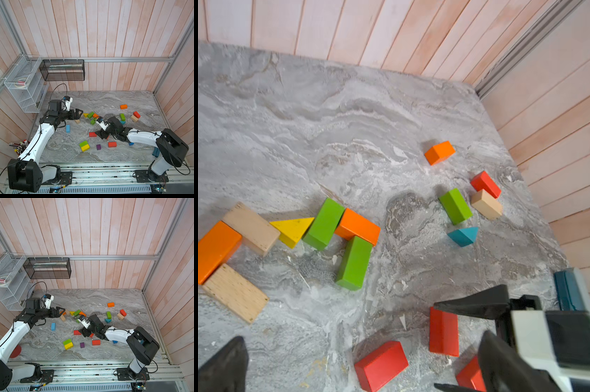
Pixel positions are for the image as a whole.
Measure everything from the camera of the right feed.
**How far past the fingertips, in the pointing direction, is the orange brick seen at (358, 226) (inches)? Digits only.**
9

**How far past the fingertips, in the pointing direction, is the yellow wedge seen at (292, 230) (inches)? Digits only.**
7

**With respect to the gripper, is the yellow wedge seen at (292, 230) located on the left or on the right?**
left

